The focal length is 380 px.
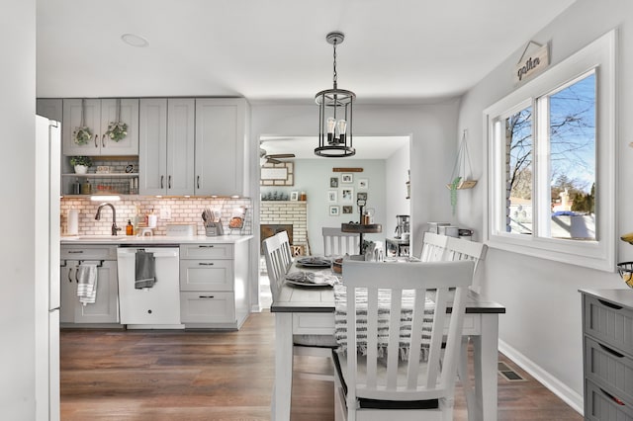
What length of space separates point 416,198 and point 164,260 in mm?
2897

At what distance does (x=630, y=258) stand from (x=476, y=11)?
1.70 meters

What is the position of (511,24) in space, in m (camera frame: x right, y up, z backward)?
(1.35, 1.29, -2.60)

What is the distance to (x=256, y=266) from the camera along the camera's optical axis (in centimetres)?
457

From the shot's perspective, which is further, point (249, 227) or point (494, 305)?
point (249, 227)

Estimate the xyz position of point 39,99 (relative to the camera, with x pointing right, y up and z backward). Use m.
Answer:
(-3.14, 1.26, -4.26)

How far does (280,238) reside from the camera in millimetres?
2832

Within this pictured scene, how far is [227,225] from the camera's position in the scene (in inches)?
180

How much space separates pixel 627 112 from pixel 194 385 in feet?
10.1

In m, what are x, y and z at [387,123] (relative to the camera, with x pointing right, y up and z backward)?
(0.85, 1.05, -4.50)

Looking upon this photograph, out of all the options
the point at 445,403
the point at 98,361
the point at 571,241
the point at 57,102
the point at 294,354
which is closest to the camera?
the point at 445,403

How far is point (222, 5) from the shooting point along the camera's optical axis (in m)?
2.36

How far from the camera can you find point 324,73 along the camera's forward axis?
350 cm

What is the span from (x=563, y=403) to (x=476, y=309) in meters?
1.37

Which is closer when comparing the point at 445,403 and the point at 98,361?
the point at 445,403

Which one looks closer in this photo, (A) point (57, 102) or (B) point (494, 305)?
(B) point (494, 305)

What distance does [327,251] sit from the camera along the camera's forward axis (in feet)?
12.0

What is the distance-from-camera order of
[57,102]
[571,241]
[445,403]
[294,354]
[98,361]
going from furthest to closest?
[57,102], [98,361], [571,241], [294,354], [445,403]

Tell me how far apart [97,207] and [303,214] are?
195 inches

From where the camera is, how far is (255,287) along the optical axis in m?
4.54

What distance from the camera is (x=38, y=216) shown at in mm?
1632

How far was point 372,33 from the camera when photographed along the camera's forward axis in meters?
2.72

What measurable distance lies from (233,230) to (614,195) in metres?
3.62
